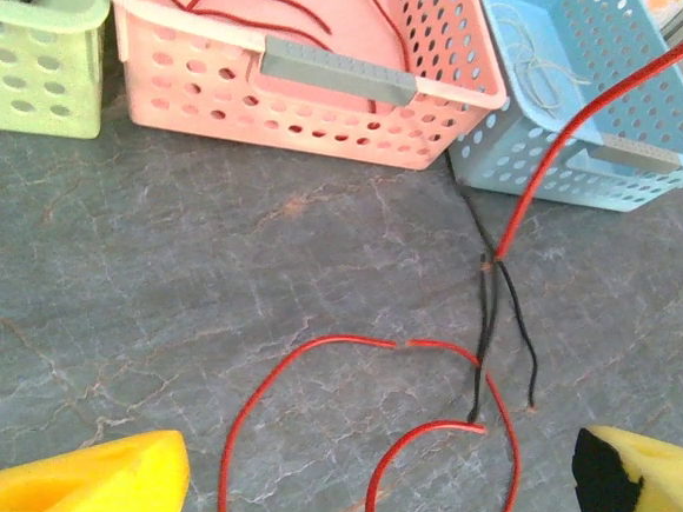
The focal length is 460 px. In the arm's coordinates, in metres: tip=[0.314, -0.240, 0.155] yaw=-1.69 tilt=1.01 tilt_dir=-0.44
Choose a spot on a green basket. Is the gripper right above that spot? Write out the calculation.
Green basket: pixel (51, 35)
Spot straight below the gripper: (242, 490)
Error right in the image: about -0.108 m
Error up in the image: about 0.157 m
Image right, in the arm's axes = (cos(yaw), sin(yaw)) = (cos(-1.69), sin(-1.69)) = (-0.119, -0.993)
Image up, in the arm's axes = (-sin(yaw), cos(yaw)) = (0.993, -0.119)
Move = error right * image right + error up * image up = -0.108 * (-0.119, -0.993) + 0.157 * (0.993, -0.119) = (0.169, 0.089) m
New position = tip + move = (0.314, -0.240) + (0.169, 0.089) = (0.483, -0.151) m
Length of the move = sqrt(0.169^2 + 0.089^2) = 0.191 m
Lined up (within 0.02 m)? 0.191 >= 0.02, so no
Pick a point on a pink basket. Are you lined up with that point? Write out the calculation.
Pink basket: pixel (205, 74)
Spot straight below the gripper: (242, 490)
Error right in the image: about -0.052 m
Error up in the image: about 0.180 m
Image right, in the arm's axes = (cos(yaw), sin(yaw)) = (cos(-1.69), sin(-1.69)) = (-0.119, -0.993)
Image up, in the arm's axes = (-sin(yaw), cos(yaw)) = (0.993, -0.119)
Move = error right * image right + error up * image up = -0.052 * (-0.119, -0.993) + 0.180 * (0.993, -0.119) = (0.185, 0.030) m
New position = tip + move = (0.314, -0.240) + (0.185, 0.030) = (0.499, -0.210) m
Length of the move = sqrt(0.185^2 + 0.030^2) = 0.187 m
Lined up (within 0.02 m)? 0.187 >= 0.02, so no
